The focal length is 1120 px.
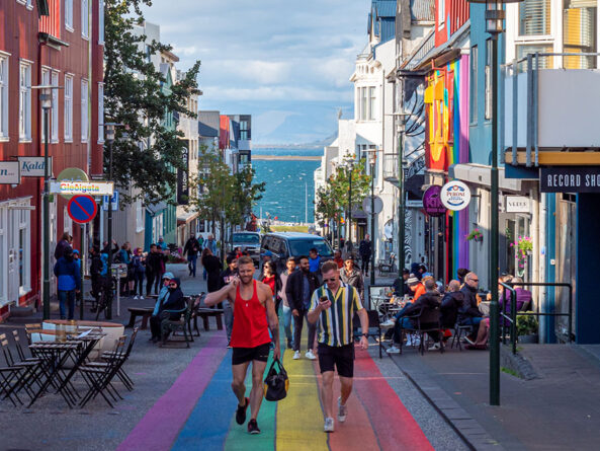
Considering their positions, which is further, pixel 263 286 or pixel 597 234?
pixel 597 234

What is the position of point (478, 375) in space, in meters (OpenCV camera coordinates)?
(2.52, 2.12, 15.82)

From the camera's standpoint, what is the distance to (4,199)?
25.3 m

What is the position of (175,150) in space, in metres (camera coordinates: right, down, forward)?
(-5.12, -3.08, 45.99)

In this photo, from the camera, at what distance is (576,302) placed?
17831 millimetres

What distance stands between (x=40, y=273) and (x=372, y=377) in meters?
15.8

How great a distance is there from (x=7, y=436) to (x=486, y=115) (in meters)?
16.3

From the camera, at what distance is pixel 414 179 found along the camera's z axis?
1597 inches

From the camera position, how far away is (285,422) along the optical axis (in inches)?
481

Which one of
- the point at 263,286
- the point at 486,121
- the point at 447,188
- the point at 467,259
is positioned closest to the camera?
the point at 263,286

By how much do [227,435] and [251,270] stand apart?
1.68 meters

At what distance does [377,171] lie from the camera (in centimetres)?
6654

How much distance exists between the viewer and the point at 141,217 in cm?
6143

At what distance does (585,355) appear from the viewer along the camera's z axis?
1675cm

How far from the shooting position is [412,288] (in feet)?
71.7

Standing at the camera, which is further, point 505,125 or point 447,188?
point 447,188

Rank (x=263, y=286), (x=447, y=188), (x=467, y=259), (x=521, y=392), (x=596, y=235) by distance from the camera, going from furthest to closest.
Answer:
(x=467, y=259) > (x=447, y=188) > (x=596, y=235) > (x=521, y=392) > (x=263, y=286)

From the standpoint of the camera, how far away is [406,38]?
5707 centimetres

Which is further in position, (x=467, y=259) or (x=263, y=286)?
(x=467, y=259)

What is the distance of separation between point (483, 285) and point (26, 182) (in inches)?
456

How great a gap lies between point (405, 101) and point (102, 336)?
36.1 meters

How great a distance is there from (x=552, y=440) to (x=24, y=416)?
18.6 feet

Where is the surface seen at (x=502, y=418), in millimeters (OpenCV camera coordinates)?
(2189, 2079, 12119)
